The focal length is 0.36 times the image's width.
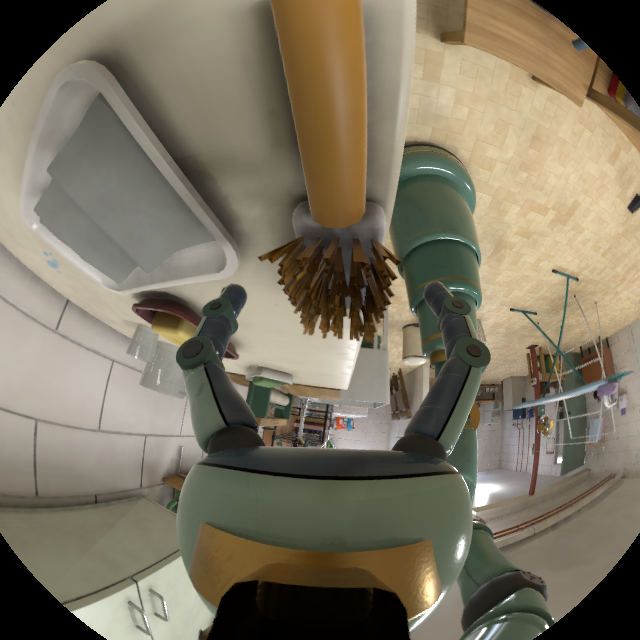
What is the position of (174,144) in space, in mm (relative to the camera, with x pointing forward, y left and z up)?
(65, 62, 75)

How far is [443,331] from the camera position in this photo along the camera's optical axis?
0.068 meters

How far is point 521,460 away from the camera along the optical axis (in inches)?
118.03

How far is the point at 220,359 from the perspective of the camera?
0.070m

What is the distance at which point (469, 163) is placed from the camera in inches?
27.38

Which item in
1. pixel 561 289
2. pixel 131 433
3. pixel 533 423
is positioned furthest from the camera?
pixel 533 423

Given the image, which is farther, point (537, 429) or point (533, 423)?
point (533, 423)

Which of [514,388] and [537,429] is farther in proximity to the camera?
[514,388]

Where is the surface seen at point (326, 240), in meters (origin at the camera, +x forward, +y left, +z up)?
(0.096, -0.003, 0.034)

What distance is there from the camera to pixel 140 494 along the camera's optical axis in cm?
45.2

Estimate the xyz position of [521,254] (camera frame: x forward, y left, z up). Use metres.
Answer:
(1.053, -1.301, 0.423)

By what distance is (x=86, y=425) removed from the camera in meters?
0.326

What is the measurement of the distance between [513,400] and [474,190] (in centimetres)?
506.8

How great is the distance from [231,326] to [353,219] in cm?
5.9

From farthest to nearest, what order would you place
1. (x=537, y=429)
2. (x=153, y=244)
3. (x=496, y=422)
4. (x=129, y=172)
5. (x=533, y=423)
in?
(x=496, y=422)
(x=533, y=423)
(x=537, y=429)
(x=153, y=244)
(x=129, y=172)

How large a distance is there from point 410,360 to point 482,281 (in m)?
1.009

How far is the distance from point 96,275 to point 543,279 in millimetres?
2211

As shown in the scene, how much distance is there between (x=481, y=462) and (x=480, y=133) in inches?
243.74

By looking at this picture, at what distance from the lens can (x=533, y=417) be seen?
10.211 ft

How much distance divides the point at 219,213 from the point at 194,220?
1.4 centimetres

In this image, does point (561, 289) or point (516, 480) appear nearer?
point (561, 289)

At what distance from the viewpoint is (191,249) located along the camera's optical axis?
5.13 inches

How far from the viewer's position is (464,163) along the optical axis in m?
0.705
